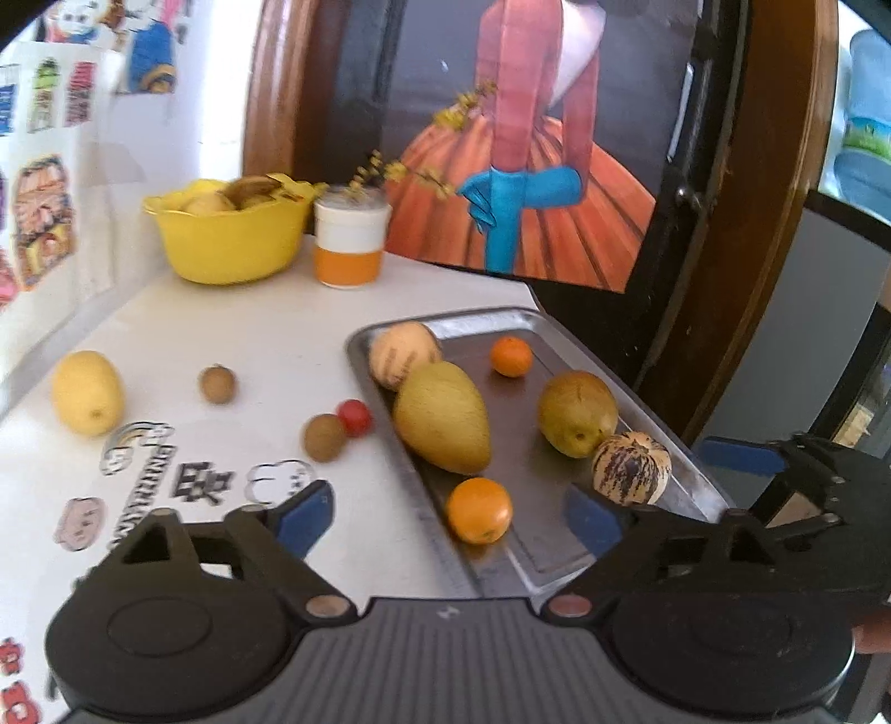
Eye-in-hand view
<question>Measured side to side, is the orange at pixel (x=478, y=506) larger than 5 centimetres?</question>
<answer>No</answer>
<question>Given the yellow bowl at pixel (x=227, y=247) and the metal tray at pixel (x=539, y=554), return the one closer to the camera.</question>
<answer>The metal tray</answer>
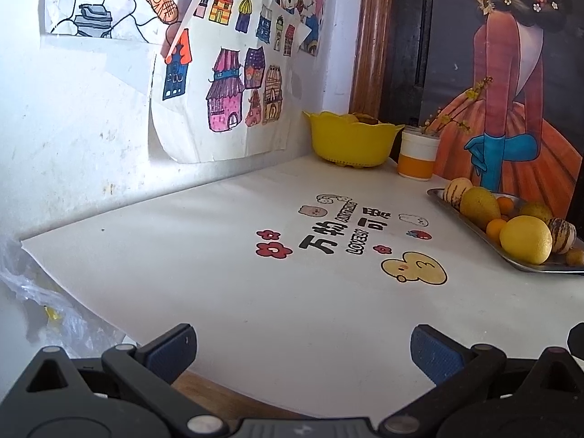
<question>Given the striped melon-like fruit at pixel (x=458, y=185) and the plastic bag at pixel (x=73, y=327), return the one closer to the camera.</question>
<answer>The plastic bag</answer>
